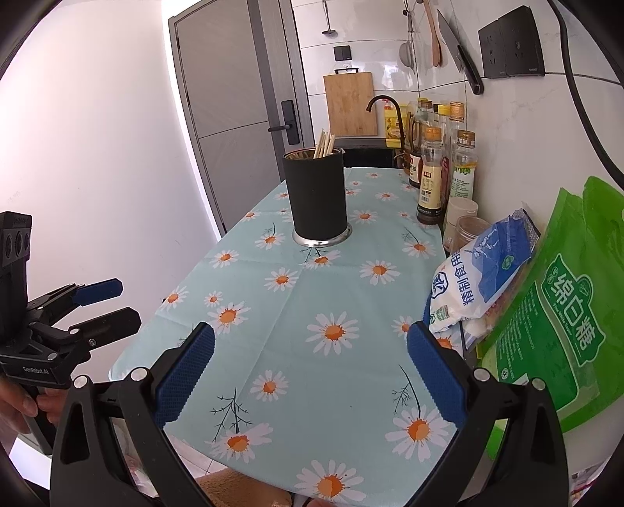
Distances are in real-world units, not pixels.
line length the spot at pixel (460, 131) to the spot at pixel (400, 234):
9.1 in.
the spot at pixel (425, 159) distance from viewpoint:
15.7 in.
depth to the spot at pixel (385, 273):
14.1 in.
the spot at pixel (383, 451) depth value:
6.3 in.
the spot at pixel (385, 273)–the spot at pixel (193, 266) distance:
68.3 in.
